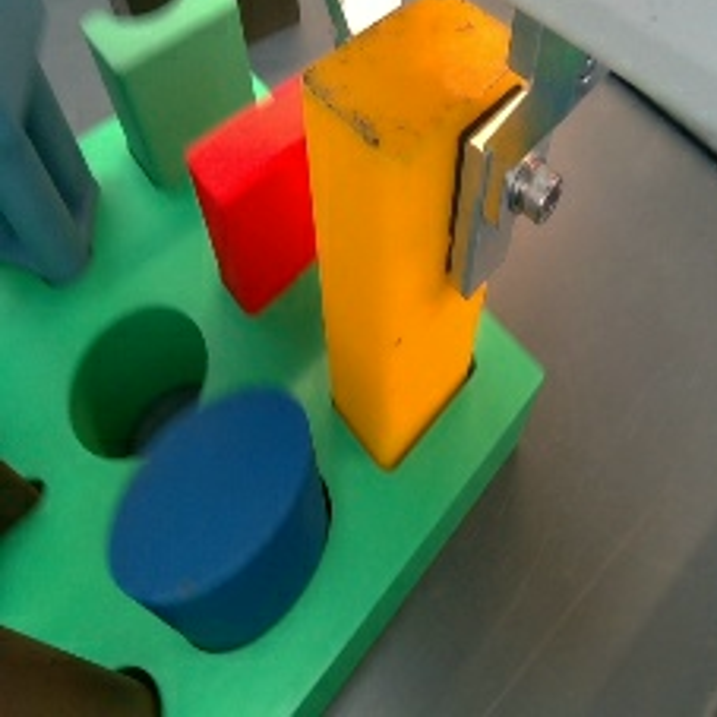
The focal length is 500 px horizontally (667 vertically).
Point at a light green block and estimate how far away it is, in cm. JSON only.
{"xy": [165, 67], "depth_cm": 20.2}
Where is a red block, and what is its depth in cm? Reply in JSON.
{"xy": [247, 194], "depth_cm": 16.2}
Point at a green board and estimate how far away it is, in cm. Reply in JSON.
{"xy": [478, 462], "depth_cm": 18.2}
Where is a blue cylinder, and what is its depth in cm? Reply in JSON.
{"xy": [222, 510], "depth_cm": 11.7}
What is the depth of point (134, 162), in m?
0.241
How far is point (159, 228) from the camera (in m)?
0.221
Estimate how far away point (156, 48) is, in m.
0.198
